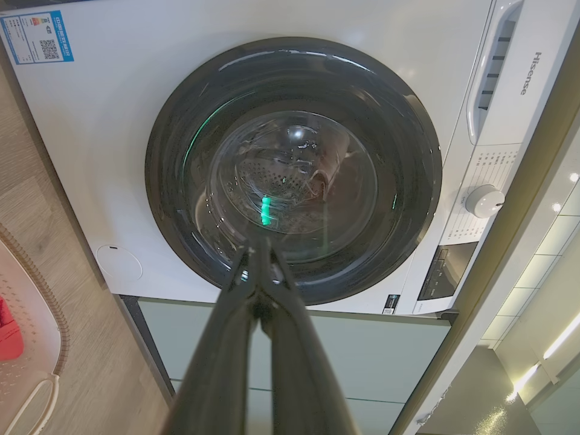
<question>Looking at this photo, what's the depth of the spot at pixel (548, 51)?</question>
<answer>388 millimetres.</answer>
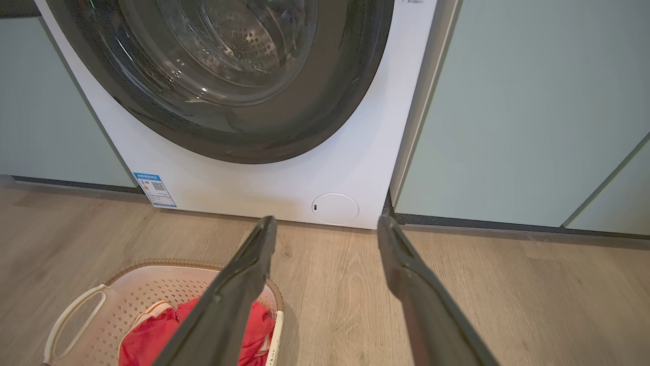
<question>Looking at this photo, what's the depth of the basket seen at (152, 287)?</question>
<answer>414 millimetres.</answer>
